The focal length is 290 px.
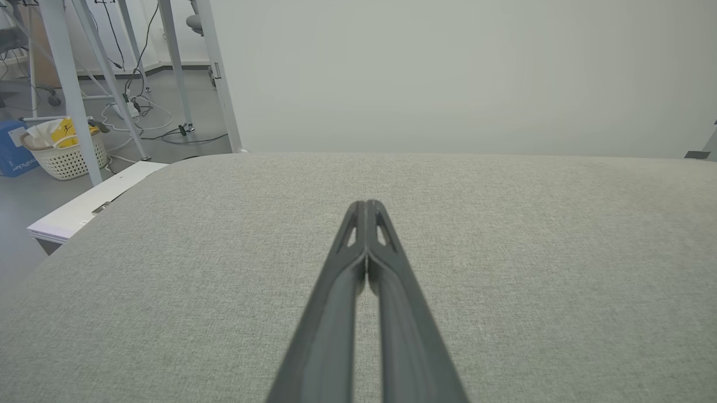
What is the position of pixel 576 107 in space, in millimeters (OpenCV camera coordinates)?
(496, -214, 632)

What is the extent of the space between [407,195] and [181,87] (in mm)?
1529

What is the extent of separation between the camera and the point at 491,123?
26.25 inches

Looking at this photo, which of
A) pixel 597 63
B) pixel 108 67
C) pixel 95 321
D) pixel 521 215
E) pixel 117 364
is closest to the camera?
pixel 117 364

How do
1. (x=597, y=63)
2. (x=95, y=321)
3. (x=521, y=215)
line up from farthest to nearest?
(x=597, y=63) > (x=521, y=215) > (x=95, y=321)

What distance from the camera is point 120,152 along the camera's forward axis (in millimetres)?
1297

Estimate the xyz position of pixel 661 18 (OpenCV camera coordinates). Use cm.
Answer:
(60.2, -36.3, 51.7)

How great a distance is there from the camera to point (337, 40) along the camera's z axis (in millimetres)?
580

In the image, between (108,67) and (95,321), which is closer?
(95,321)

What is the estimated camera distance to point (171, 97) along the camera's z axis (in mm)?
1992

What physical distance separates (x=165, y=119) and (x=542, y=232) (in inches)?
78.81

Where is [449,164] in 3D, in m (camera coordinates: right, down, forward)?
(0.141, -0.058, 0.438)

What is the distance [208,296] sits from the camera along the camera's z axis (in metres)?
0.241

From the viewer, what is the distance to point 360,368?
0.198 m

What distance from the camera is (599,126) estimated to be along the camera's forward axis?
2.148 ft

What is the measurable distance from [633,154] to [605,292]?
2.248 ft

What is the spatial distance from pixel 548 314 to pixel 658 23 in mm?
698

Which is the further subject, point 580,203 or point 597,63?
point 597,63

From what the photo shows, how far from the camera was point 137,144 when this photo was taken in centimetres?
121.6

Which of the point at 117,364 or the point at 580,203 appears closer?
the point at 117,364

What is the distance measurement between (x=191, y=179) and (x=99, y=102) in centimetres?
232.8

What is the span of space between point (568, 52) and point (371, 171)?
20.41 inches

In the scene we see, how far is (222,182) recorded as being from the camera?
0.390 meters
